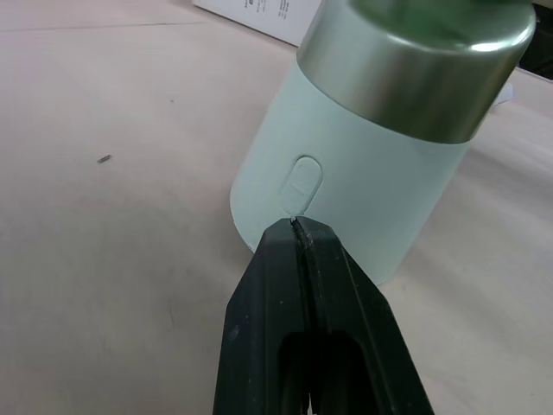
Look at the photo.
The oval power button at x=301, y=181 lies at roughly 10.4 cm from the camera.
